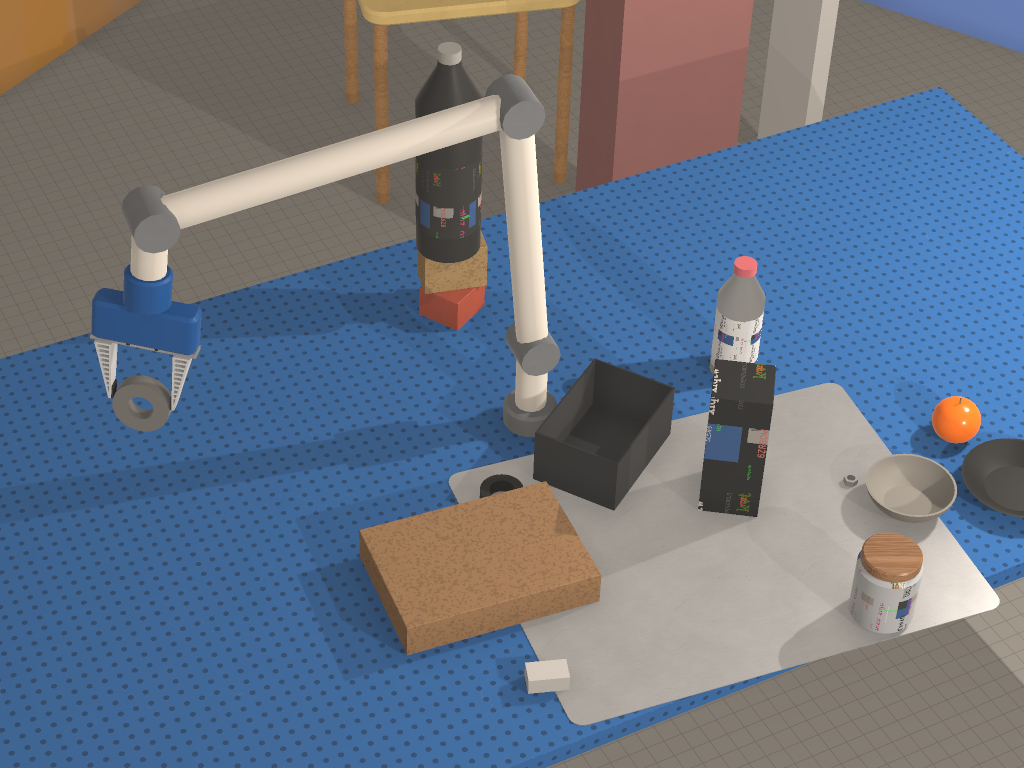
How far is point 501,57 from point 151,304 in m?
2.548

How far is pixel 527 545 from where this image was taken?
100.40 inches

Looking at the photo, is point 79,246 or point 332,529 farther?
point 79,246

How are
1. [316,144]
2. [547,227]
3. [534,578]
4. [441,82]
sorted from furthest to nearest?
[316,144], [547,227], [441,82], [534,578]

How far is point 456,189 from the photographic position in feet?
9.093

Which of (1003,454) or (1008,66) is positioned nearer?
(1003,454)

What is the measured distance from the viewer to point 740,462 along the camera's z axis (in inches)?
102.60

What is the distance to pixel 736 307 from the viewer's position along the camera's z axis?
2.774 m

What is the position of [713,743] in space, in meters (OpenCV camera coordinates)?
(0.319, 0.570, 3.349)

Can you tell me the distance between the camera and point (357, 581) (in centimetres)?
256.5

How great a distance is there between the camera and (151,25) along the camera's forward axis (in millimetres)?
4903

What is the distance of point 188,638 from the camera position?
248.9cm

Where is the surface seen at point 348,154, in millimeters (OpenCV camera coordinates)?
(-185, -260, 2392)

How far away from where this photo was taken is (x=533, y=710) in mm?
2420

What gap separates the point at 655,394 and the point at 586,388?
0.302 ft

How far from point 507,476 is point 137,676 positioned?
536 millimetres

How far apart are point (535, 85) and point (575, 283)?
1821 mm
